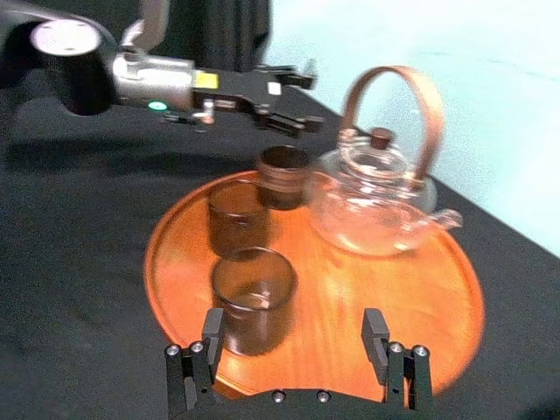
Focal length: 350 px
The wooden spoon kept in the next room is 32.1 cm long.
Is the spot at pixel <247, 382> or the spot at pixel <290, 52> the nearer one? the spot at pixel <247, 382>
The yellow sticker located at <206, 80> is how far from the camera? approx. 393 millimeters
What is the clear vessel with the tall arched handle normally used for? Brewing and pouring tea.
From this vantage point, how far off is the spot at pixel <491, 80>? approx. 451 millimeters
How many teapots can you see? One.
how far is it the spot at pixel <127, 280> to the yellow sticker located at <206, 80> approx. 234 millimeters
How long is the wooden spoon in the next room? 32.1 cm.
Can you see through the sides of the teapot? Yes, it's clear.
